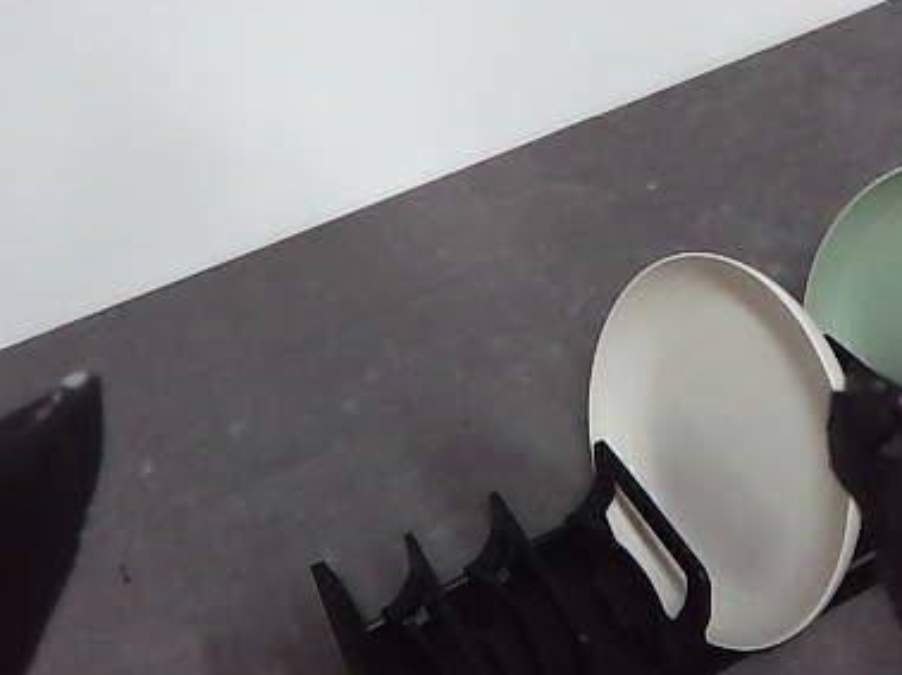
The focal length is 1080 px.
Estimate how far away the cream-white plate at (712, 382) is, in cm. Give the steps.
Actual size ≈ 19.2 cm
Edges: (639, 272), (829, 597)
Size in pixels = √((829 − 639)² + (597 − 272)²) = 376 px
Distance = focal length × actual size / size in pixels = 1080 × 19.2 / 376 = 55.1 cm
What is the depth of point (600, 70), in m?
1.010
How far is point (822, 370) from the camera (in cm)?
50.2
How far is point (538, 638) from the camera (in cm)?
58.0
